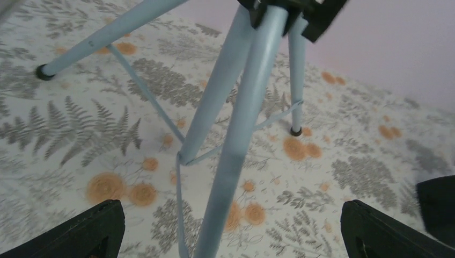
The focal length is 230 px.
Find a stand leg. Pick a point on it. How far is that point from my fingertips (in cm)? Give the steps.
Where the fingertips would meet: pixel (232, 212), depth ≈ 9.5 cm
Stand leg: pixel (268, 37), depth ≈ 10.3 cm
Ahead = object depth − fingertip depth = 10.3 − 9.5 = 0.8 cm
Right of the fingertips ≈ 1.6 cm
Down from the fingertips ≈ -7.5 cm
Distance = √(ahead² + right² + down²) = √(0.8² + 1.6² + (-7.5)²) = 7.7 cm
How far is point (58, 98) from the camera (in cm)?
29.9
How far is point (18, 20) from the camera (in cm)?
34.2
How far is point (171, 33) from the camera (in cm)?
45.0
